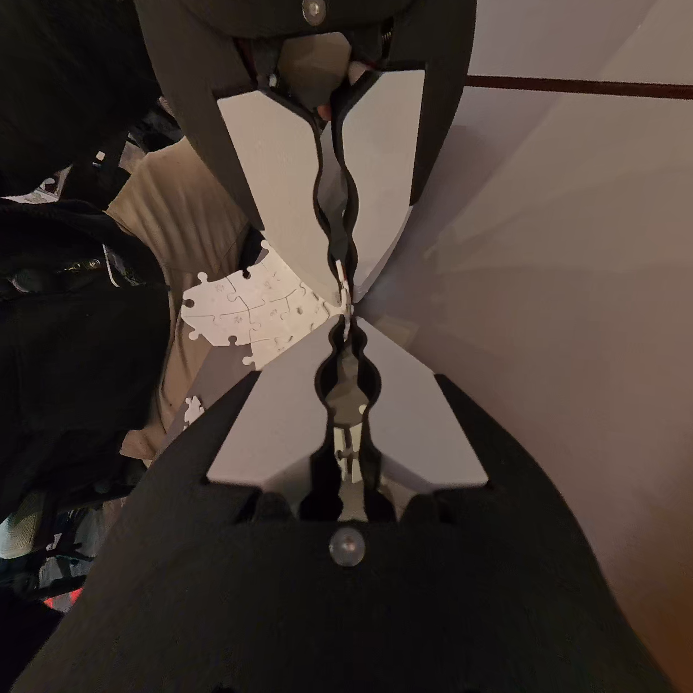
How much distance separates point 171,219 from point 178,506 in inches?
20.93

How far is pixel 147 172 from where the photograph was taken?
1.568 feet

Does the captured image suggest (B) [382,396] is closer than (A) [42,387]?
Yes

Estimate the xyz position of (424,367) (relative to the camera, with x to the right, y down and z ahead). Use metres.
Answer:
(0.026, 0.007, 0.098)

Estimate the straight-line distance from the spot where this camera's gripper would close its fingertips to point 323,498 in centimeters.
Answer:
9.8

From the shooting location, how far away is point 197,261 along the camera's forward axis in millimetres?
475

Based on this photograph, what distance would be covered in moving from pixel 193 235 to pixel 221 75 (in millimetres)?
466

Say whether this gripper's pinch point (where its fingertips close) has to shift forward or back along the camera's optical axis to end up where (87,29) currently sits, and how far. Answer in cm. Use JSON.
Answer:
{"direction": "forward", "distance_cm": 3.7}

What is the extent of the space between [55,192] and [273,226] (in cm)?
58.4

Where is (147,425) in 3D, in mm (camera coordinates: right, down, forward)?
(-240, 95, 350)

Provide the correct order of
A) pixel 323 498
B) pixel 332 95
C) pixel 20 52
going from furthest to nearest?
pixel 20 52 → pixel 323 498 → pixel 332 95

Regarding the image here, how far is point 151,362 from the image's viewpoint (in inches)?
13.49

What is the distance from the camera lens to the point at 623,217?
10.3cm

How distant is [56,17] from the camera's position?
0.18m

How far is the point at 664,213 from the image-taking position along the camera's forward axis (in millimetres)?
97

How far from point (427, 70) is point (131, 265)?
0.38 meters

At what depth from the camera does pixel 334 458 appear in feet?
0.52

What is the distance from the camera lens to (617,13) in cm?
12.4

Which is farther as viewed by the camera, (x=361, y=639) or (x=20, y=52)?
(x=20, y=52)

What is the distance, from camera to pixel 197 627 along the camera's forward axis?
0.04 m

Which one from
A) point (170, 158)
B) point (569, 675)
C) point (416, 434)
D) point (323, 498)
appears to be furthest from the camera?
point (170, 158)

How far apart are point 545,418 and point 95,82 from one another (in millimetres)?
359

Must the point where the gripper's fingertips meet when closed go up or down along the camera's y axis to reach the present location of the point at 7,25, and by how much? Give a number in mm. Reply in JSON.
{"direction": "up", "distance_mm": 182}

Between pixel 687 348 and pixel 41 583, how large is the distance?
3.24 meters

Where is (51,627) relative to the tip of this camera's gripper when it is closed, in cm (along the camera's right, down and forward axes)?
(-19.5, 20.0, 3.9)

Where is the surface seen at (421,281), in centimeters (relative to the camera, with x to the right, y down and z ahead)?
(3.8, -3.3, 14.7)

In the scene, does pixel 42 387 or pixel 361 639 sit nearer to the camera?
pixel 361 639
